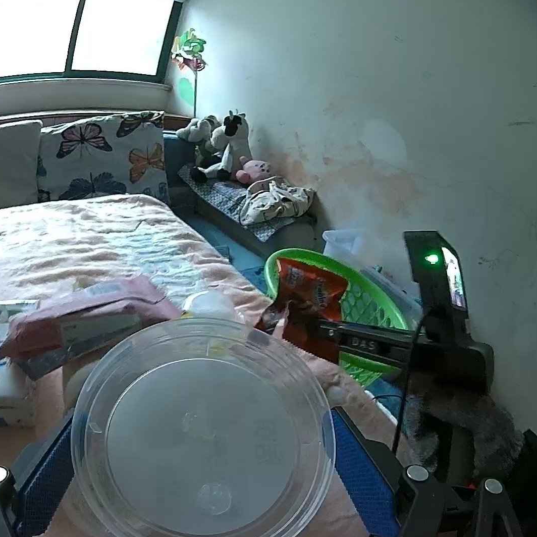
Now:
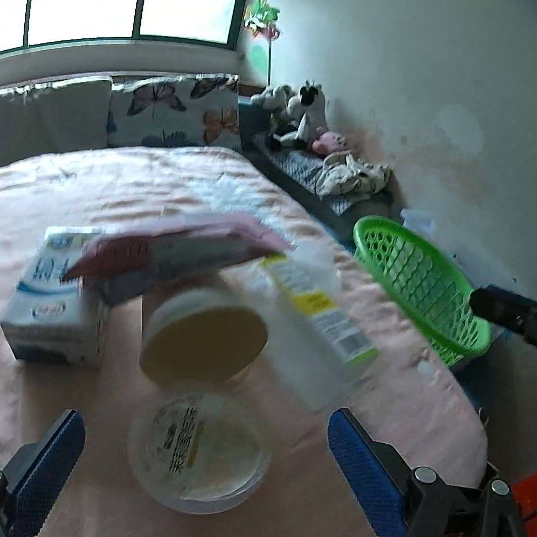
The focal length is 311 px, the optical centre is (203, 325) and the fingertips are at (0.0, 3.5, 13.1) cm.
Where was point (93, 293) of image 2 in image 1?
[19, 368]
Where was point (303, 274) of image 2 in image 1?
[204, 326]
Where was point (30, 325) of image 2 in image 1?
out of view
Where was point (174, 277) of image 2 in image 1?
[82, 350]
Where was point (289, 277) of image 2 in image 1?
[190, 330]
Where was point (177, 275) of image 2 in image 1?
[84, 348]
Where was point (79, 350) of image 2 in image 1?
[15, 414]
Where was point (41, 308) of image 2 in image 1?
out of view
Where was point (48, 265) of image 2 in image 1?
out of view
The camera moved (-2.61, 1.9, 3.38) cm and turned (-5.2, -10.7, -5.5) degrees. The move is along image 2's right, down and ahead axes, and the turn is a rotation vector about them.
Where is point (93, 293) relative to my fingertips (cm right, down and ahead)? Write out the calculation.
Same point in image 1: (19, 368)
Lens distortion: too large to triangulate
Depth by eye ≈ 18.7 cm
Right of the camera ≈ -7.0 cm
Down from the camera ≈ -2.0 cm
Offset = (right, down, depth) - fingertips = (-7.0, -2.0, 18.7) - (0.0, 3.5, 13.1) = (-7.0, -5.5, 5.6) cm
If I closed now, would that point be between the fingertips? no
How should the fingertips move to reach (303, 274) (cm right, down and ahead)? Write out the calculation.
Same point in image 1: (204, 326)
Lens distortion: too large to triangulate
Depth by eye ≈ 21.7 cm
Right of the camera ≈ 7.3 cm
Down from the camera ≈ -3.7 cm
Offset = (right, down, depth) - fingertips = (7.3, -3.7, 21.7) - (0.0, 3.5, 13.1) = (7.3, -7.2, 8.6) cm
If I closed now, would that point be between the fingertips? no
